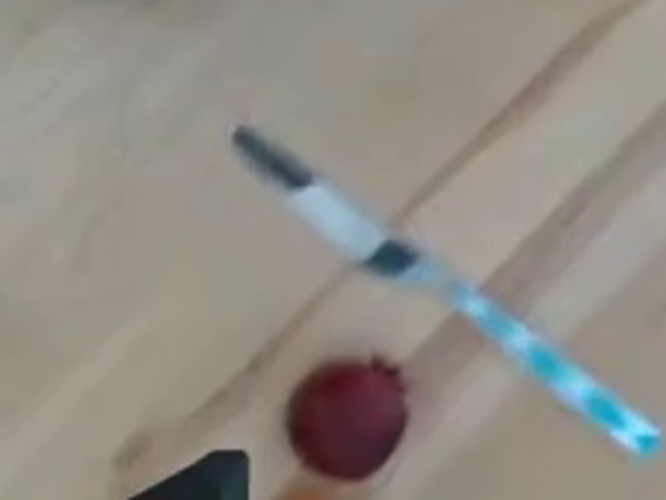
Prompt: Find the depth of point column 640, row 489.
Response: 42.7 cm

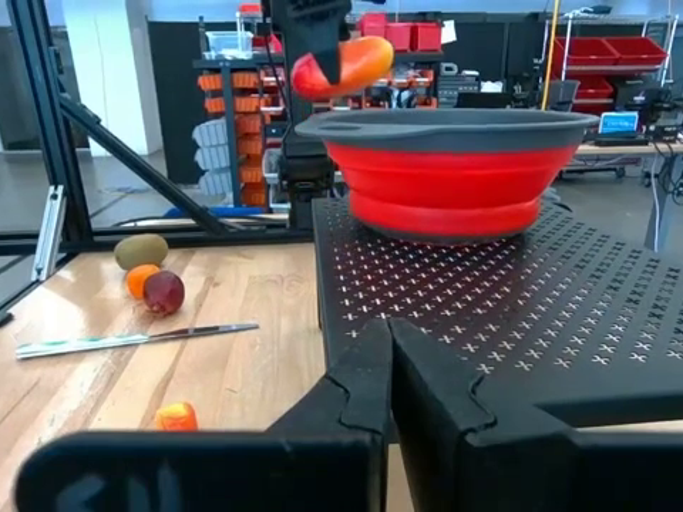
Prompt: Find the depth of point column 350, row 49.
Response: 50.6 cm

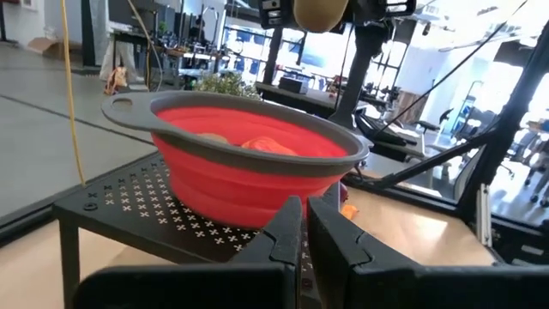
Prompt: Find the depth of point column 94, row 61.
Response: 526.0 cm

